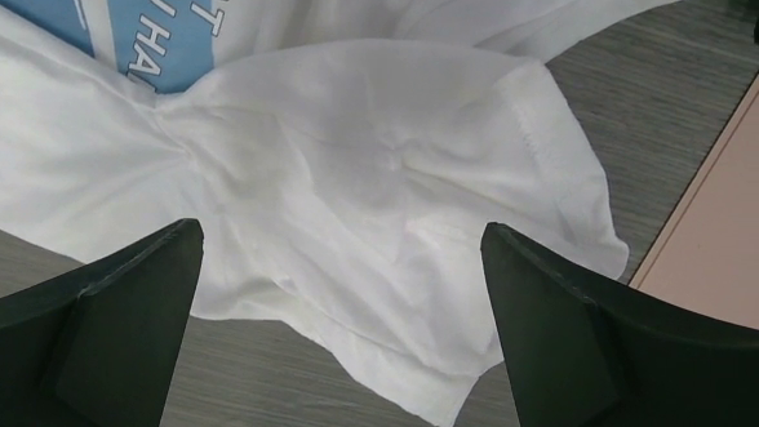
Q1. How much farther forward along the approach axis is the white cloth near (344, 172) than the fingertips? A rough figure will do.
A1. 0.04 m

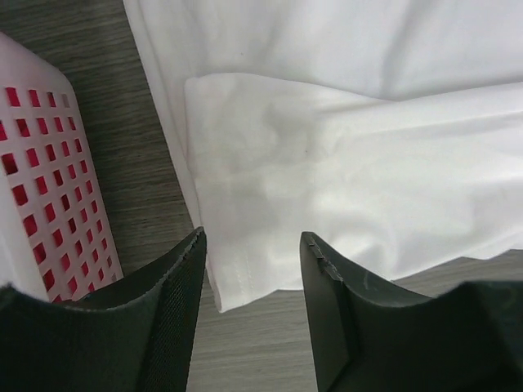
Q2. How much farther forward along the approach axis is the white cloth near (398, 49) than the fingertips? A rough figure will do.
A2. 0.08 m

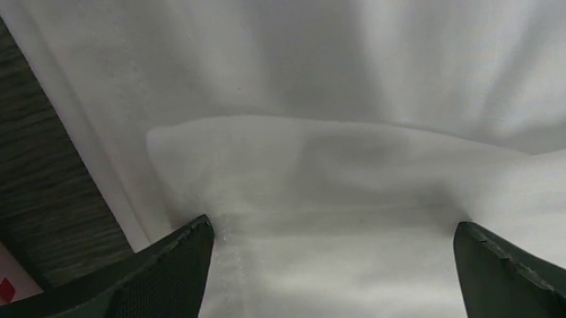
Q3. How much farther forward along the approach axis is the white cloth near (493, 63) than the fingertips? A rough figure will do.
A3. 0.03 m

